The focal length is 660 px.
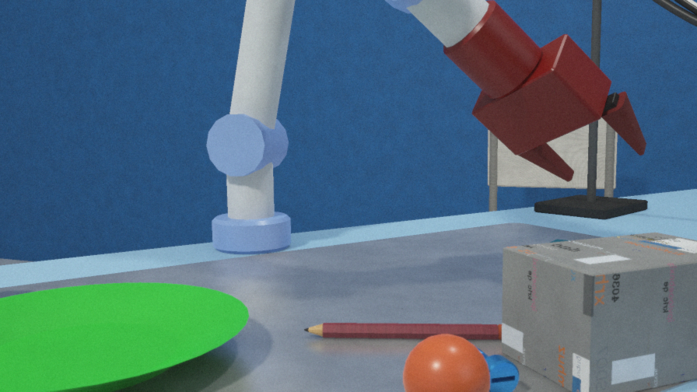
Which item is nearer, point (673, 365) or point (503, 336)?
point (673, 365)

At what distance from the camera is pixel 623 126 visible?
56.7cm

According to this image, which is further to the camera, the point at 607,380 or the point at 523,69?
the point at 523,69

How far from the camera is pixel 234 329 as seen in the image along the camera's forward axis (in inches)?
14.84

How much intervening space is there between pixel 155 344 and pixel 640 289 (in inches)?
10.94

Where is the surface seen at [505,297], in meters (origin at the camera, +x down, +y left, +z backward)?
(0.059, -0.091, -0.382)

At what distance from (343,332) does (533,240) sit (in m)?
0.386

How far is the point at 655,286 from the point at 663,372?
4.7 centimetres

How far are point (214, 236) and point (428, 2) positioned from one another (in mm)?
337

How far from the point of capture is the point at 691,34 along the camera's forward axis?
99.25 inches

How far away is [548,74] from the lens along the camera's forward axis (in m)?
0.539

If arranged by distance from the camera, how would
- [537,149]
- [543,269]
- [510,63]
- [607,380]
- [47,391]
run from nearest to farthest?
[47,391], [607,380], [543,269], [510,63], [537,149]

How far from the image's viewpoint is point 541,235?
76.9 cm

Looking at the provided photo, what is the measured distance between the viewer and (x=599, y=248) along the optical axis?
0.373 meters

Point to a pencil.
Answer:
(405,330)

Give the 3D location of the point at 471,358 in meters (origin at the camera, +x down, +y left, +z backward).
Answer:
(0.072, -0.055, -0.290)

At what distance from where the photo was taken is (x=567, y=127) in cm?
57.4

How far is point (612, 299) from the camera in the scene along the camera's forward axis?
1.048 feet
